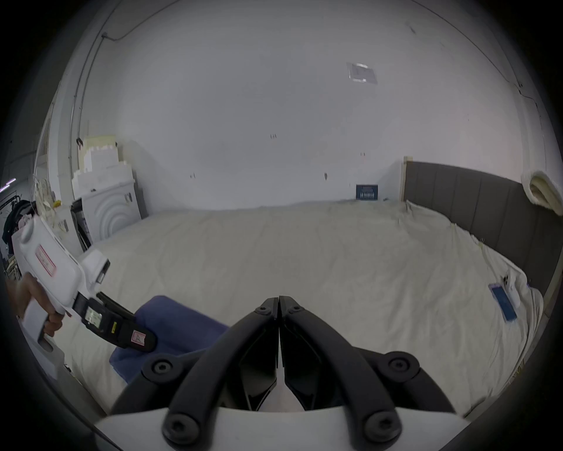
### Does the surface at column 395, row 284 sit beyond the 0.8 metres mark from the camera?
Nope

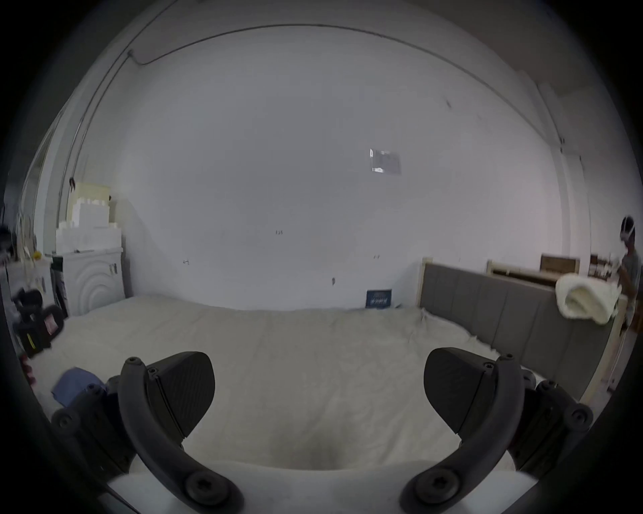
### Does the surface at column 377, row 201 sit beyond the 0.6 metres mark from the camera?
Yep

